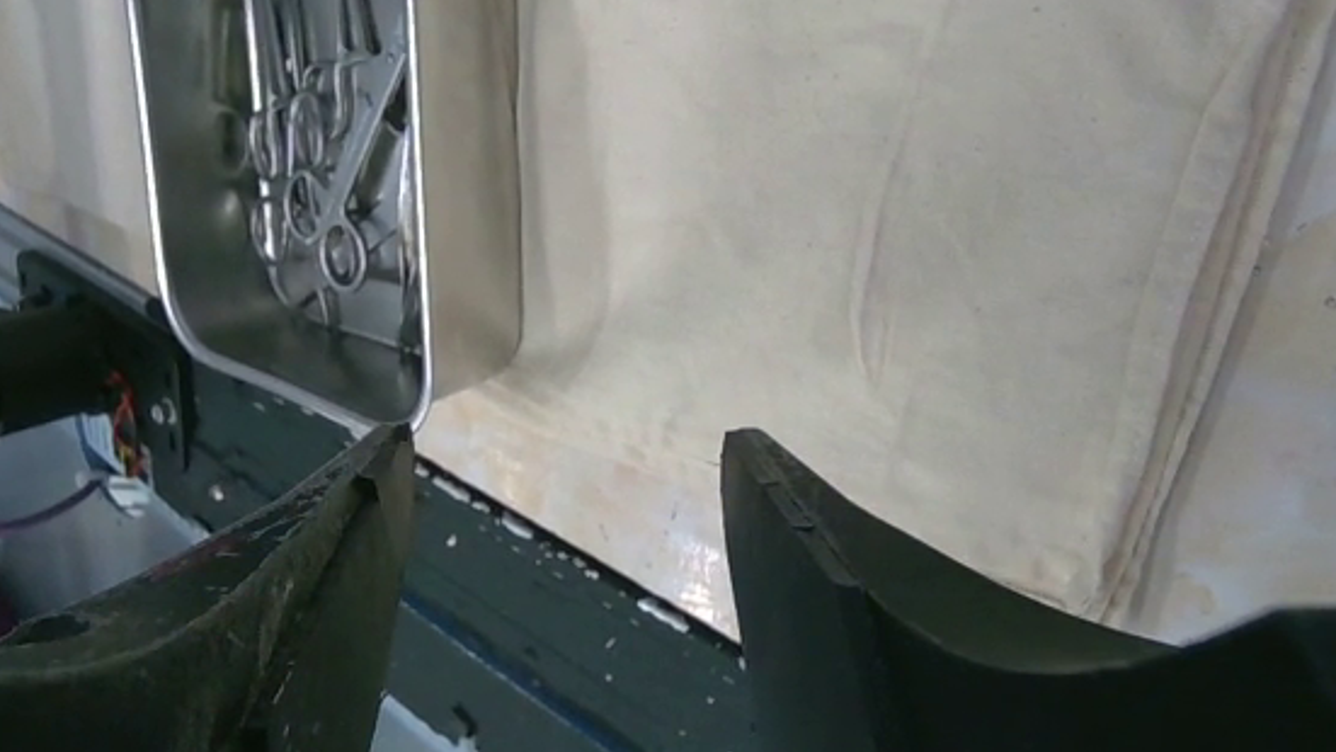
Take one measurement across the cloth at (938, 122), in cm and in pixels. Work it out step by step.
Physical size ≈ 18.3 cm
Edge pixels: (522, 69), (1284, 167)
Size in the image = √((1284 - 522)² + (167 - 69)²) = 768 px
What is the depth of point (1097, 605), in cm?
20.4
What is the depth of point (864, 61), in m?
0.209
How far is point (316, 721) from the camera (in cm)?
9.1
